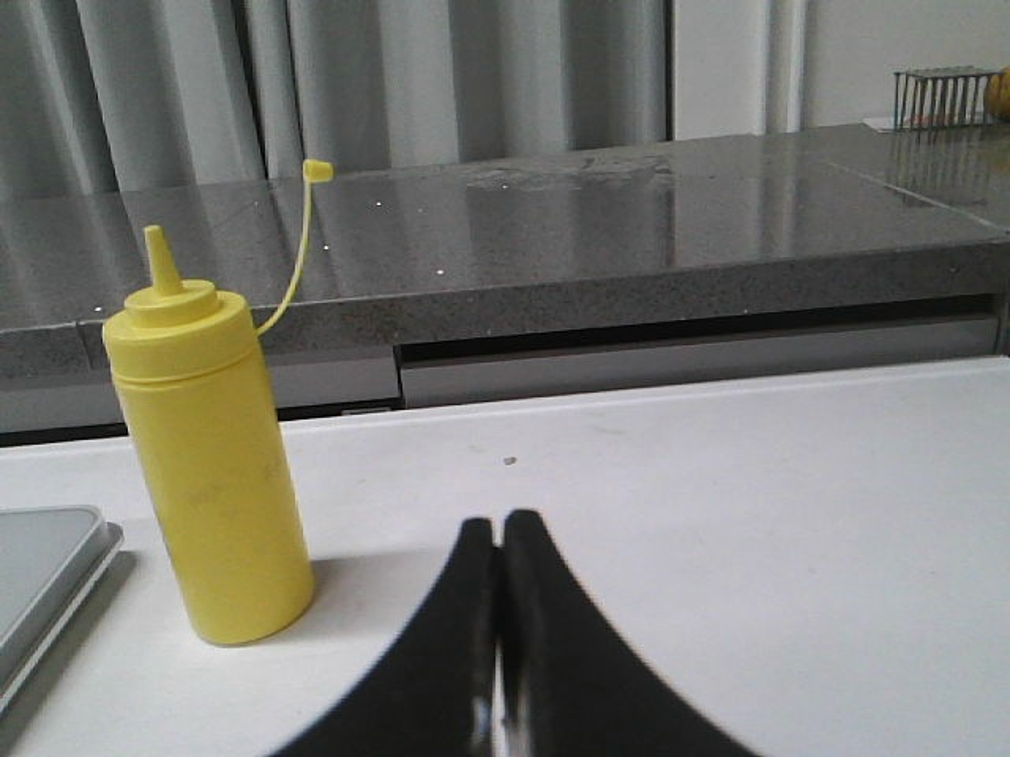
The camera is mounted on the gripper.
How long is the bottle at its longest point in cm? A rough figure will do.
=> I make the bottle about 20 centimetres.
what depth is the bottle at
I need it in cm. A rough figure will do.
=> Approximately 33 centimetres.
